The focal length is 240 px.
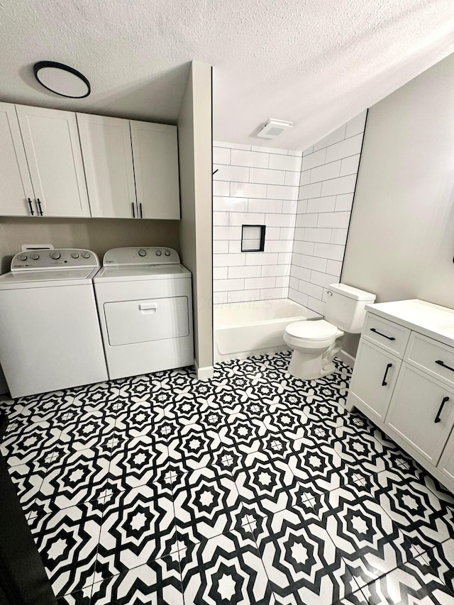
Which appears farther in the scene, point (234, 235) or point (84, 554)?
point (234, 235)

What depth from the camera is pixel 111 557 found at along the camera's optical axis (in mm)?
1008

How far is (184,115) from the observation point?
179 centimetres

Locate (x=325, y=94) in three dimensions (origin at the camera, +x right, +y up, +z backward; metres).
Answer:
(0.72, 1.52, -1.77)

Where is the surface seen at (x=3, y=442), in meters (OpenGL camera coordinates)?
(-1.42, -0.89, -1.53)

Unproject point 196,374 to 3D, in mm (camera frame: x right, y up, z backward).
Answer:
(-273, -648, -2186)

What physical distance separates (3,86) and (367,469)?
3.28 meters

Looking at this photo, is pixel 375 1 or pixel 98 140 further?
pixel 98 140

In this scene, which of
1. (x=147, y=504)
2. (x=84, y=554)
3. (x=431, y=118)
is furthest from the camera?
(x=431, y=118)

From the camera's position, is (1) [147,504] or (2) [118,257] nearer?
(1) [147,504]

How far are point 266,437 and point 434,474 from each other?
0.88 metres

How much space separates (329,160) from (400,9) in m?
1.35

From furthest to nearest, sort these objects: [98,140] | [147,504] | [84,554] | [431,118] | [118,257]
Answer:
[118,257] → [98,140] → [431,118] → [147,504] → [84,554]

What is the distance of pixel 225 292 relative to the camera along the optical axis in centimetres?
306

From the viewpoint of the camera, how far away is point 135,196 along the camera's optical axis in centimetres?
213

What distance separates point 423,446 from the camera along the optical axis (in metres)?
1.28

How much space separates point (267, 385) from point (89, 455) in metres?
1.35

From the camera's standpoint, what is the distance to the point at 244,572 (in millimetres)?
966

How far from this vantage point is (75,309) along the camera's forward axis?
183 centimetres

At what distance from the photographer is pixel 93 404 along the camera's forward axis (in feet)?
6.13

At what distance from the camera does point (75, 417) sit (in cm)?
175

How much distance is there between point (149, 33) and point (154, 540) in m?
2.39

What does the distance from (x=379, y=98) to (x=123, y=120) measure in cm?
203
